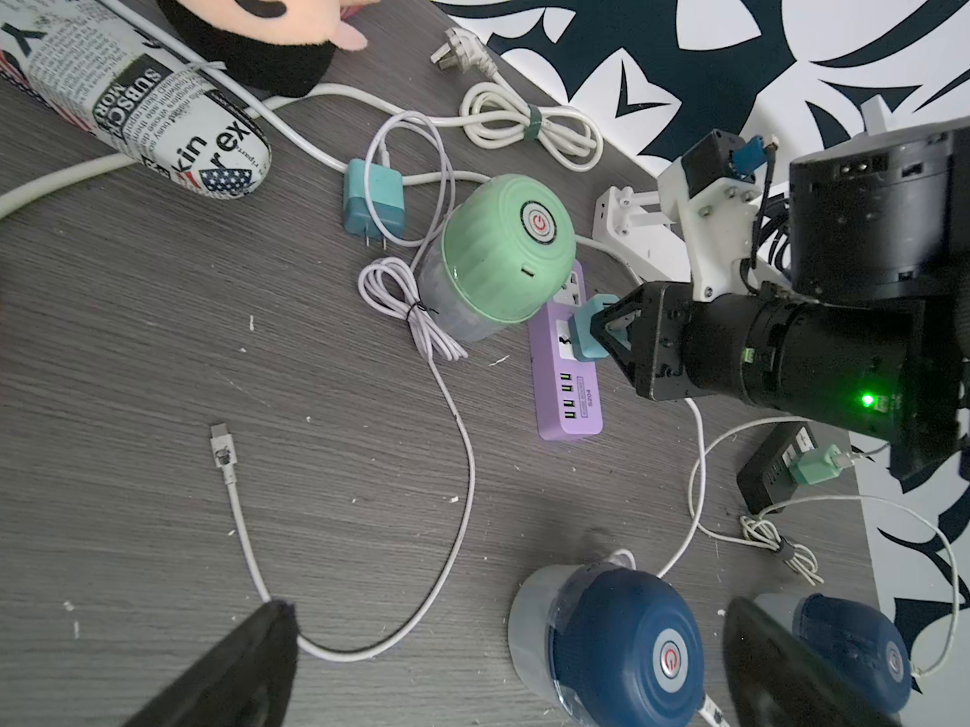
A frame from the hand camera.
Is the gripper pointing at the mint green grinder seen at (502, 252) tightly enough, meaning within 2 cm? No
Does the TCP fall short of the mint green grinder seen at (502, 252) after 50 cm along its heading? No
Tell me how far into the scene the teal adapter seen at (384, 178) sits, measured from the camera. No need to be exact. 33 cm
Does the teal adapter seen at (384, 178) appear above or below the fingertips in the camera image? Above
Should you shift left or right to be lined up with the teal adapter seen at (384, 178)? Left
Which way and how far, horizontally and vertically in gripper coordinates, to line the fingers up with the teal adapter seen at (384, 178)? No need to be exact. Left by 9 cm; up by 6 cm
